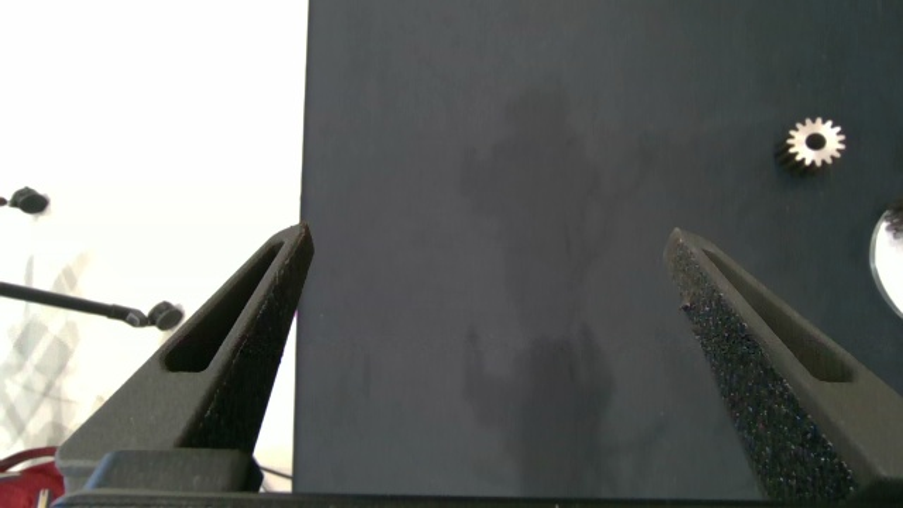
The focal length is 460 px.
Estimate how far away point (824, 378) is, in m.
0.084
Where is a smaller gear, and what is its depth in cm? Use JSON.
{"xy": [813, 146], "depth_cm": 38.7}
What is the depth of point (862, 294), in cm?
37.8
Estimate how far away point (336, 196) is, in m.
0.494
